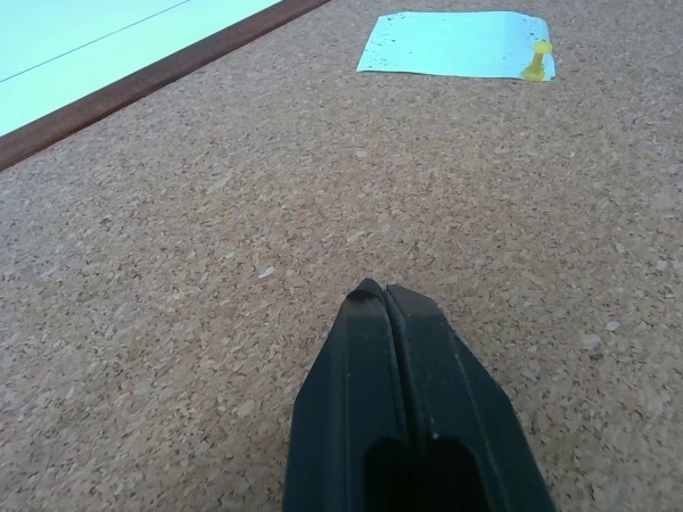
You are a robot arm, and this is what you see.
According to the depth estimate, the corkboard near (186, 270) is 12.3cm from the camera.
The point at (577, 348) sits 9.8cm from the camera.
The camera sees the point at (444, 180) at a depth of 13.6cm.
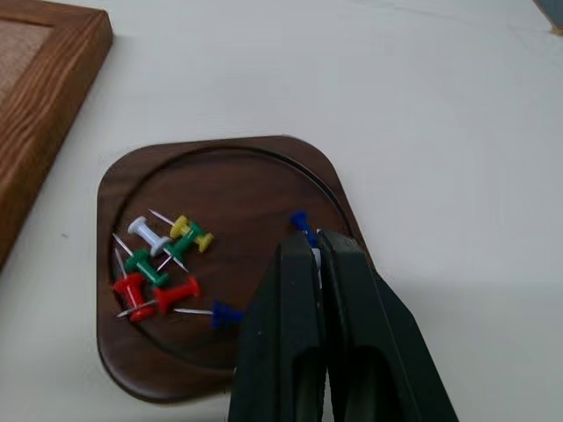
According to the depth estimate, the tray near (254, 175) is 14.8cm from the camera.
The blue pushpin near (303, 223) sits 13.8cm from the camera.
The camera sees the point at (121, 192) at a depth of 13.5cm.
